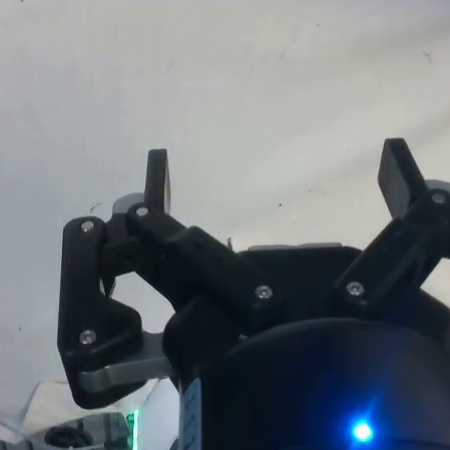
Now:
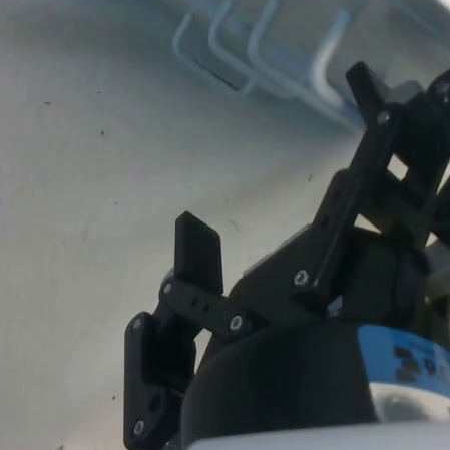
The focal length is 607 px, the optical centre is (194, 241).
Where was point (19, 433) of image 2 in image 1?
[197, 222]
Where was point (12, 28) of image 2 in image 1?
out of view
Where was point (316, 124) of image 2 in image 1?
out of view
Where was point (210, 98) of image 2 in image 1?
out of view
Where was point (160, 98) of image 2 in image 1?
out of view
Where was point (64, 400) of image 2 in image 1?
[238, 201]
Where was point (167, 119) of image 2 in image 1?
out of view
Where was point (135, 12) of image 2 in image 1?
out of view
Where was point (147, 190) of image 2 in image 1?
[349, 14]
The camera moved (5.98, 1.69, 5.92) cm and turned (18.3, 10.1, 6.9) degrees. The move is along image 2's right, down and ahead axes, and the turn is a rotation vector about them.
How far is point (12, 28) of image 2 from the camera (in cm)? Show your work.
Same point in image 1: out of view, so can't triangulate
Estimated depth ≈ 44.4 cm
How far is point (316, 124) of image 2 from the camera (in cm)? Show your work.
Same point in image 1: out of view, so can't triangulate
Estimated depth ≈ 52.6 cm
